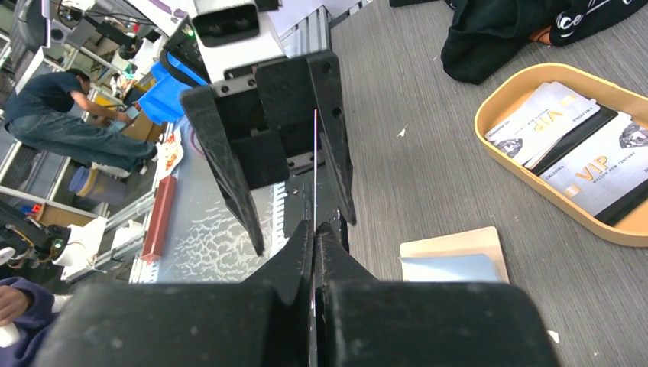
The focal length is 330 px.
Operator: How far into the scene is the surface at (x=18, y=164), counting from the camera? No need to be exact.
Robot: 312 cm.
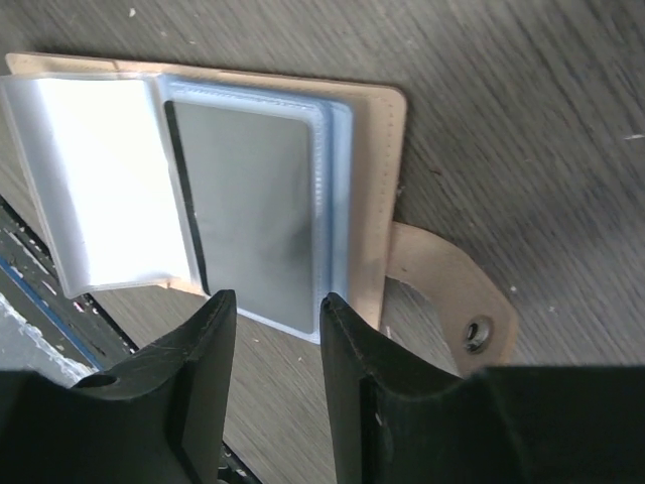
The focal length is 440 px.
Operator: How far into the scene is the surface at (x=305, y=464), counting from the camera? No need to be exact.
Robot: 25 cm.
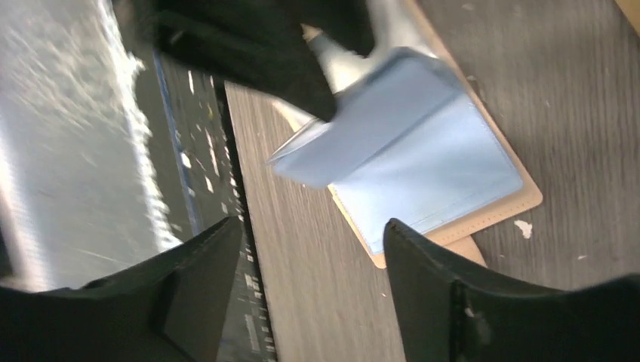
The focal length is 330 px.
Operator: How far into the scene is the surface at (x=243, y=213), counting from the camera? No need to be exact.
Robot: 27 cm.
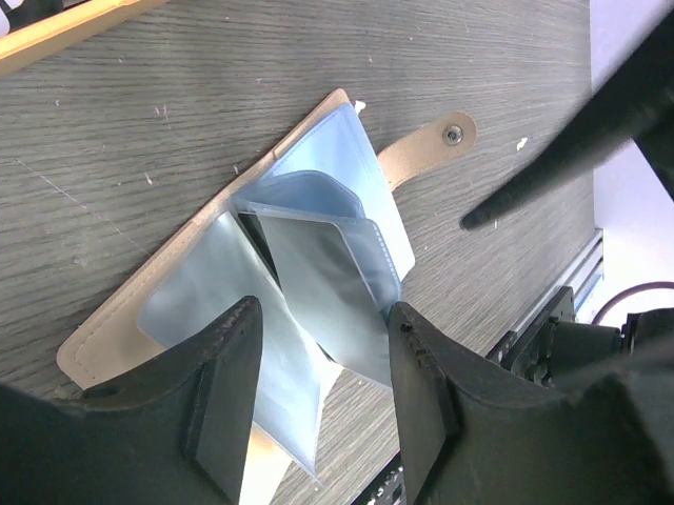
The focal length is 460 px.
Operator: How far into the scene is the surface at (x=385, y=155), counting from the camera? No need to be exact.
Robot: 23 cm.
